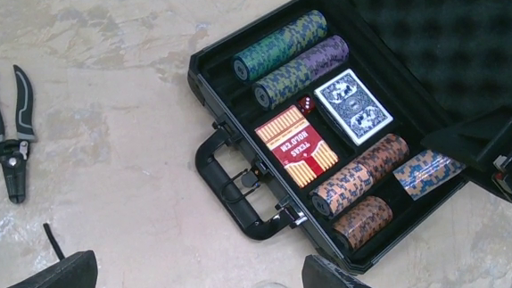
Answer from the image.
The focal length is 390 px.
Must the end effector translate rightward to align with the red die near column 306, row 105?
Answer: Yes.
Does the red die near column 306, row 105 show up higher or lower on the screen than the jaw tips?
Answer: Higher.
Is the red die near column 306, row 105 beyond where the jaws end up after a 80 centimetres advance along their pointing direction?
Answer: No.
